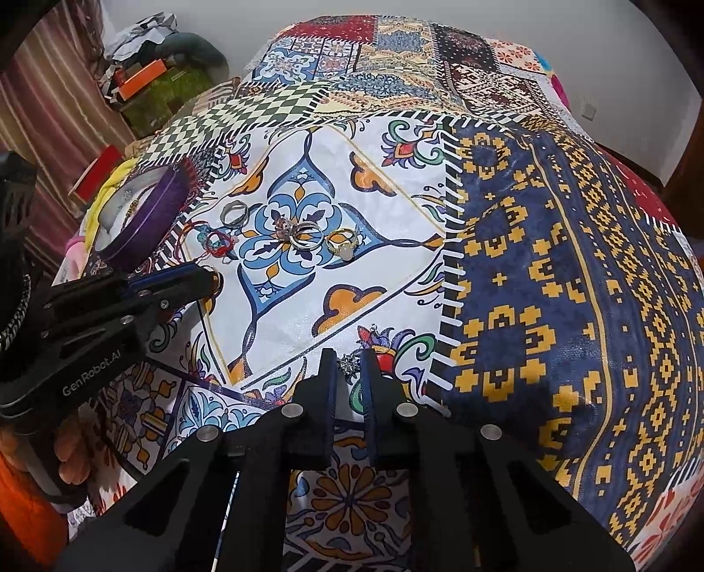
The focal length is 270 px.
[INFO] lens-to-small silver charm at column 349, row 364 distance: 12.5 centimeters
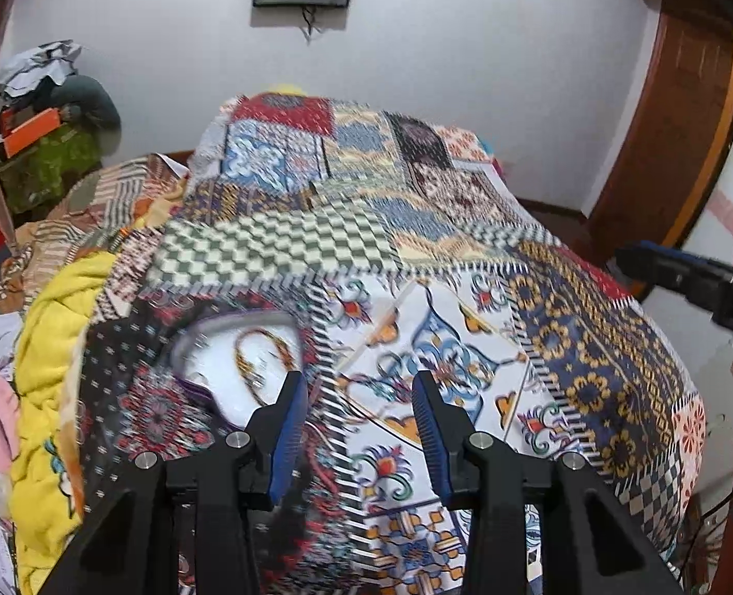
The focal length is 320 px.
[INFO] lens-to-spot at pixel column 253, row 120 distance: 56.8 centimeters
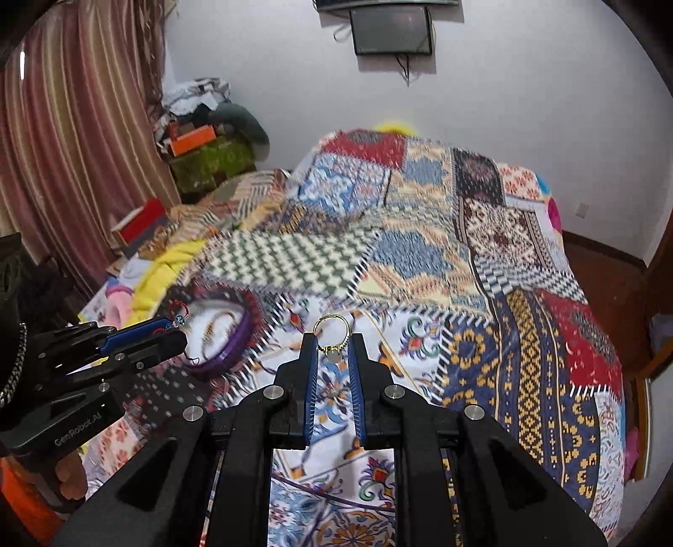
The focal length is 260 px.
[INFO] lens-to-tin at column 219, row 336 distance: 28.0 centimeters
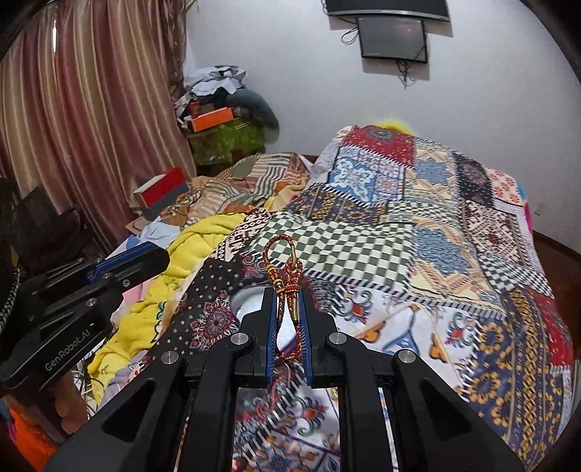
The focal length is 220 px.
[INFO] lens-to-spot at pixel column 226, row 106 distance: 129.2 centimeters
